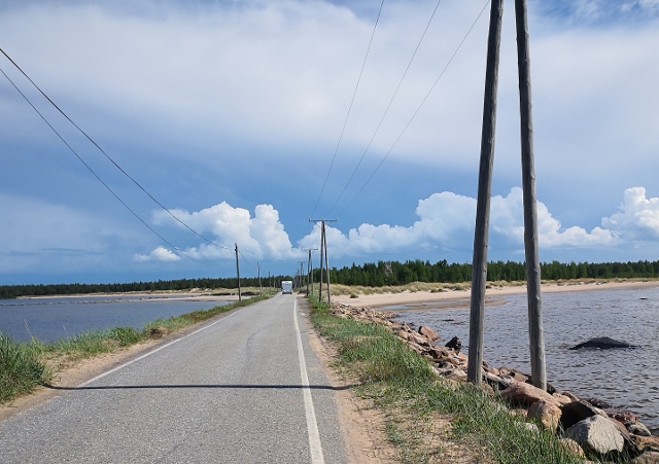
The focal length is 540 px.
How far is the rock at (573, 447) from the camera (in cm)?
633.6
